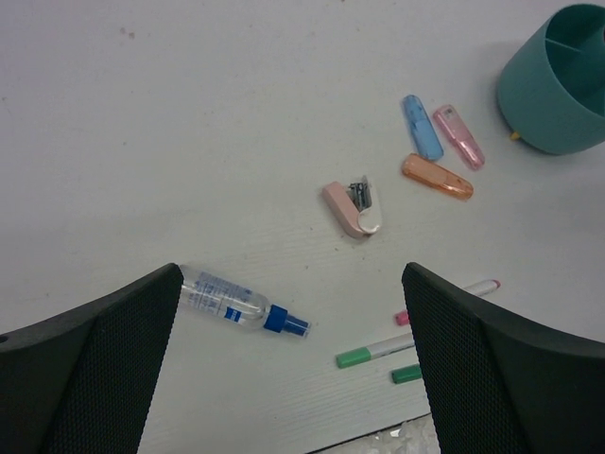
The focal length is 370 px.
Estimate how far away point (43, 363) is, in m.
0.074
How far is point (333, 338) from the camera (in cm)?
35.5
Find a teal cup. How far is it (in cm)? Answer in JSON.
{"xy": [551, 85], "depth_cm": 37.2}
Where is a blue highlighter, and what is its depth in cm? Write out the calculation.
Pixel: (425, 137)
Edges: (410, 133), (431, 124)
Size in pixels = sqrt((431 - 410)^2 + (133 - 124)^2) = 23 px
Actual size: about 2.7 cm
Depth = focal length * actual size / size in pixels = 370 * 2.7 / 23 = 43.4 cm
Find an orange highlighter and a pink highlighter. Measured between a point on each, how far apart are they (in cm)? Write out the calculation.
Orange highlighter: at (419, 169), depth: about 40.6 cm
Pink highlighter: at (446, 117), depth: about 43.2 cm
Gap in the image plane: about 7.7 cm
Depth gap = 43.2 - 40.6 = 2.6 cm
Distance = sqrt(gap in the image plane^2 + depth gap^2) = sqrt(7.7^2 + 2.6^2) = 8.1 cm
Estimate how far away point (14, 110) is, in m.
0.361
